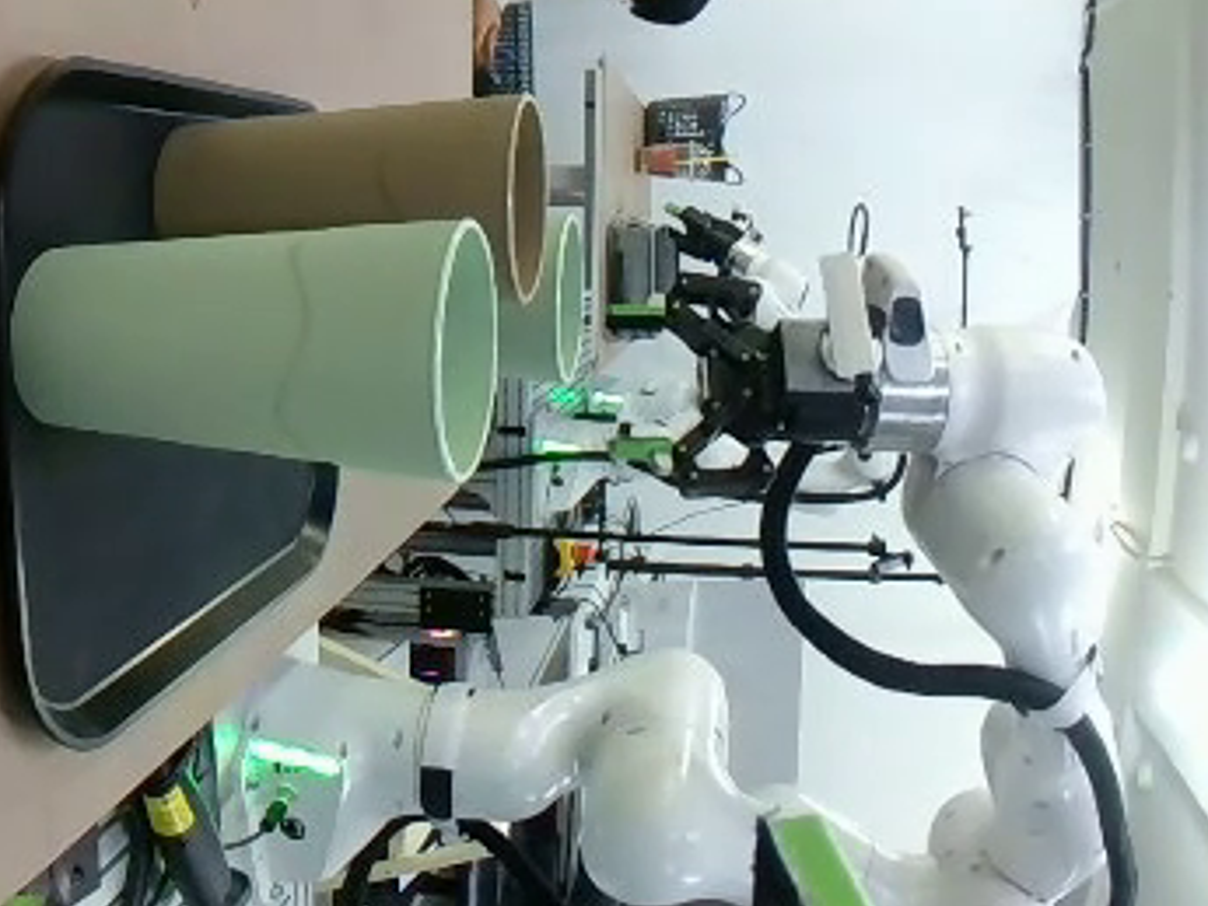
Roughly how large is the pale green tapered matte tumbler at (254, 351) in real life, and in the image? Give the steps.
Real size: about 16.4 cm
Edge pixels: (12, 351), (495, 351)
Apparent size = 495 - 12 = 483 px
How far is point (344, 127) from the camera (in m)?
0.477
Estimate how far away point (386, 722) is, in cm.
96.2
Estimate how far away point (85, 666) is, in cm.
48.6
